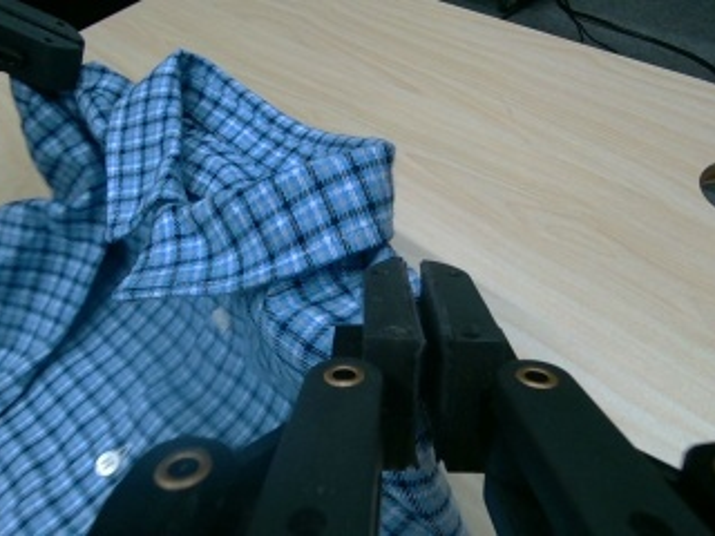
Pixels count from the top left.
Operator: What's the camera depth reading for point (526, 141)?
A) 0.302 m
B) 0.085 m
C) 0.161 m
Robot: A
Operator: What's the camera depth reading for point (624, 119)?
A) 0.302 m
B) 0.178 m
C) 0.105 m
D) 0.062 m
Robot: A
Operator: What's the camera depth reading for point (334, 72)?
A) 0.635 m
B) 0.375 m
C) 0.130 m
D) 0.221 m
Robot: B
Operator: What's the camera depth reading for point (378, 157)?
A) 0.157 m
B) 0.254 m
Robot: A
Operator: What's the camera depth reading for point (615, 36)?
A) 0.361 m
B) 0.717 m
C) 2.822 m
D) 1.422 m
Robot: D
